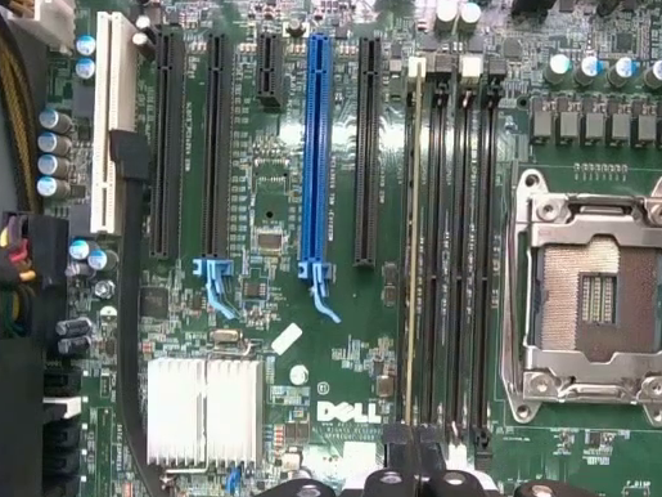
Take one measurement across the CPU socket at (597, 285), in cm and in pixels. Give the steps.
Actual span ≈ 8.4 cm
Edge pixels: (595, 403), (599, 196)
Span in pixels = √((599 − 595)² + (403 − 196)²) = 207 px
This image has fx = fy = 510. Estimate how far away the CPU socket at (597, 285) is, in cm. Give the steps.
Depth = focal length × actual span / span in pixels = 510 × 8.4 / 207 = 20.7 cm
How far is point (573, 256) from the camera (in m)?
0.205
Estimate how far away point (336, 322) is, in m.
0.210
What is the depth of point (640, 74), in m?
0.207
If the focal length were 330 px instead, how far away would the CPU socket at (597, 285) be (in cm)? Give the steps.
Depth = focal length × actual span / span in pixels = 330 × 8.4 / 207 = 13.4 cm
